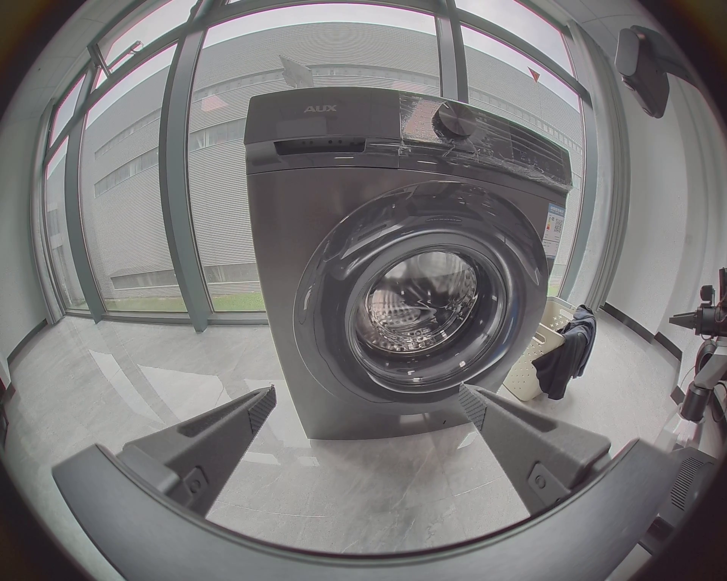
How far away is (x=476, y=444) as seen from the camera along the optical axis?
0.487 meters

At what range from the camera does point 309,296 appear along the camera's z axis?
0.896 feet

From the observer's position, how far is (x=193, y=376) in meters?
0.691

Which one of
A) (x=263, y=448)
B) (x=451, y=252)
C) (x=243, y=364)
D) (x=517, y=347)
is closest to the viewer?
(x=451, y=252)

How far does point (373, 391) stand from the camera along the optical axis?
0.386 metres

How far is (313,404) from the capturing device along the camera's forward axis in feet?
1.407

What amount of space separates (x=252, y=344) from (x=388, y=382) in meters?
0.848

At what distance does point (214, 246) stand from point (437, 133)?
3.941ft

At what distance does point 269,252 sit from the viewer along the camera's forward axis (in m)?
0.276

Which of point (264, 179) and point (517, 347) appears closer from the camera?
point (264, 179)

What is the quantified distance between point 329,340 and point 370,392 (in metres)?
0.165

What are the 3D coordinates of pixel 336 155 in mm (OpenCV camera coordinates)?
(-35, -176, 224)

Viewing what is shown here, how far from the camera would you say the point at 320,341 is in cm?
31.3

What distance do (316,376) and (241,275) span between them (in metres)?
0.969

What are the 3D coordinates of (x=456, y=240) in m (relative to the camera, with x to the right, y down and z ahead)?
(0.136, -0.072, 0.266)

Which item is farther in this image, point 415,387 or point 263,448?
point 263,448

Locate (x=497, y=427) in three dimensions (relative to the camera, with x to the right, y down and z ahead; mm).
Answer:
(57, 58, 62)

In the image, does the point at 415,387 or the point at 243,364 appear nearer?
the point at 415,387

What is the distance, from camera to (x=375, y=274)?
0.948 feet

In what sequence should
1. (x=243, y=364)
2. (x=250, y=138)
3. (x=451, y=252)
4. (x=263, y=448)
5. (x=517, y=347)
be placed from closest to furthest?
(x=250, y=138), (x=451, y=252), (x=517, y=347), (x=263, y=448), (x=243, y=364)

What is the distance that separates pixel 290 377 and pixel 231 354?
70.9 cm

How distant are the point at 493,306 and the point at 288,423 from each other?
70.5 centimetres

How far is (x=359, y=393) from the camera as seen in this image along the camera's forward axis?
380mm
